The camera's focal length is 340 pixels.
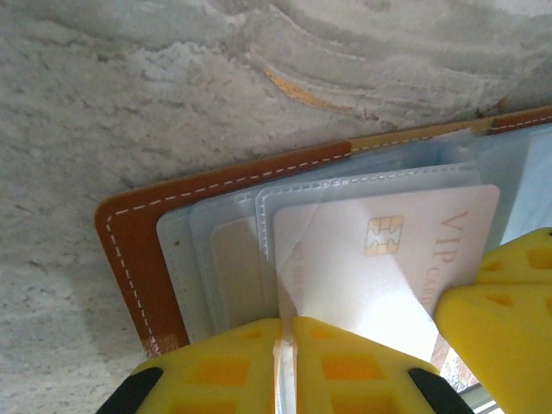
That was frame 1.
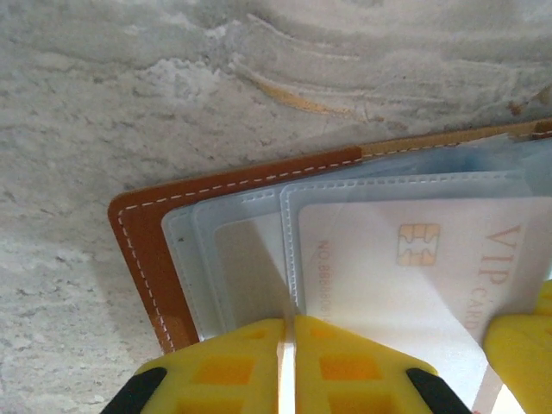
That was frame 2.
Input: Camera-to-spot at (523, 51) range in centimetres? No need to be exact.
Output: 8 cm
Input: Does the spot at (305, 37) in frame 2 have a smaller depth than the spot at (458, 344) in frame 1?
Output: yes
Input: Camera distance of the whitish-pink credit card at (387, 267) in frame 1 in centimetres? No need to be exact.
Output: 9 cm
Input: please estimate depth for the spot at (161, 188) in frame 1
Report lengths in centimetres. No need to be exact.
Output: 7 cm
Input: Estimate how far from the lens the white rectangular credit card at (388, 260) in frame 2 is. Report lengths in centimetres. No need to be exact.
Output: 8 cm
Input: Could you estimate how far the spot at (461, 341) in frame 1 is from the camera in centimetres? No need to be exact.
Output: 9 cm
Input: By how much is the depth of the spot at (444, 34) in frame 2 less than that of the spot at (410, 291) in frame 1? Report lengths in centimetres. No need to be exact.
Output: 2 cm
